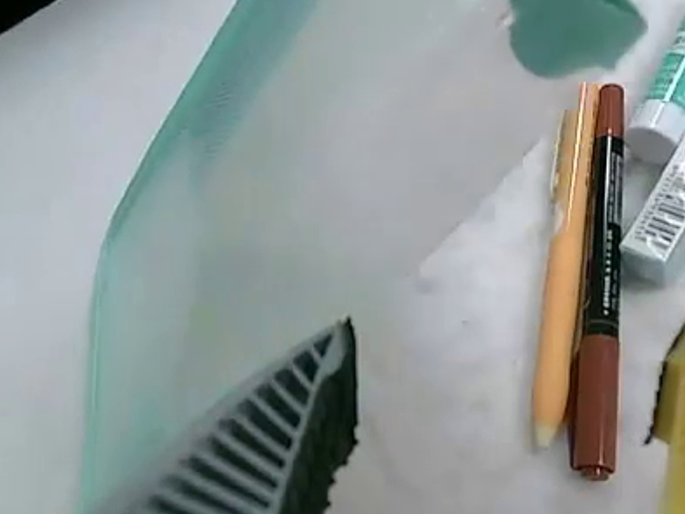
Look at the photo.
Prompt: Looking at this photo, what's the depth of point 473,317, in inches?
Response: About 11 inches

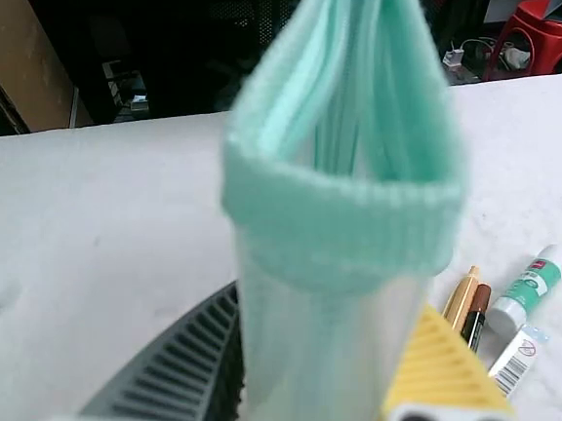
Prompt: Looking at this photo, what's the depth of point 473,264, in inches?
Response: About 12 inches

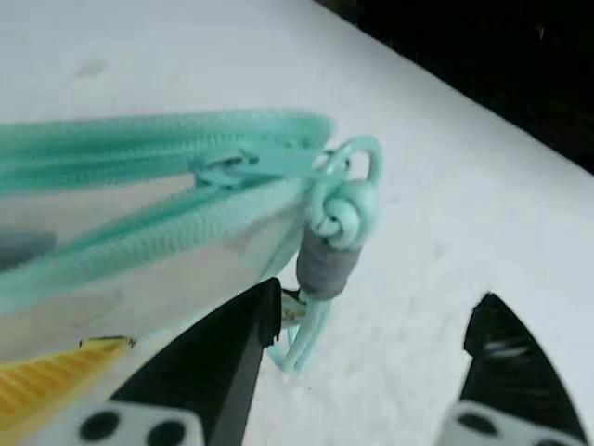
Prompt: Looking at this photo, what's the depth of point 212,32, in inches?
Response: About 16 inches

